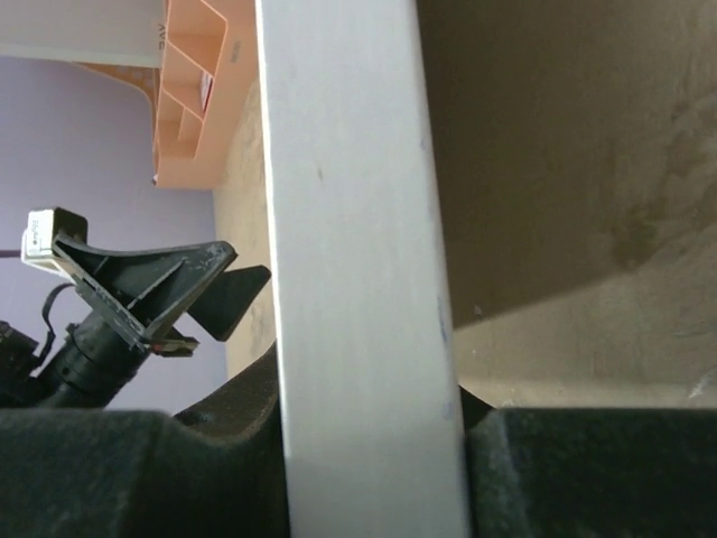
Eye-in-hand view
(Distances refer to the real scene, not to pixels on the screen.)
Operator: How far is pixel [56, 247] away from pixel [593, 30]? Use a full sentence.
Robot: Pixel [593, 30] lies at a distance from pixel [56, 247] of about 33.5 cm.
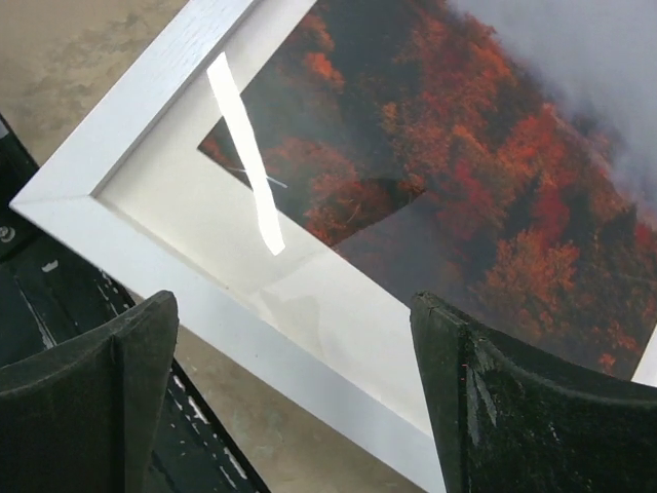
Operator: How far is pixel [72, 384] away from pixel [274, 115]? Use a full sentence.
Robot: Pixel [274, 115] lies at a distance from pixel [72, 384] of about 16.2 cm.
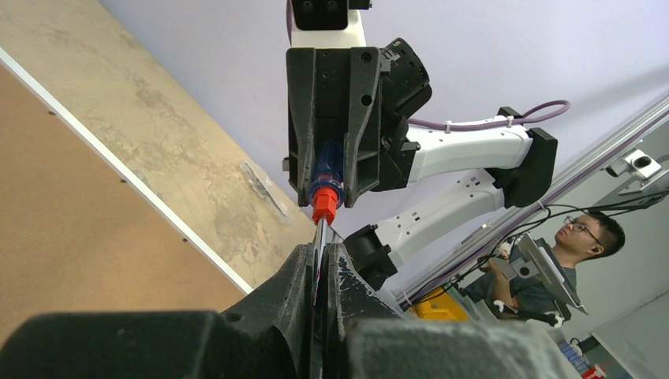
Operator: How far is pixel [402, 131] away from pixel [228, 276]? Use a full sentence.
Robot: Pixel [228, 276] lies at a distance from pixel [402, 131] of about 27.4 cm.
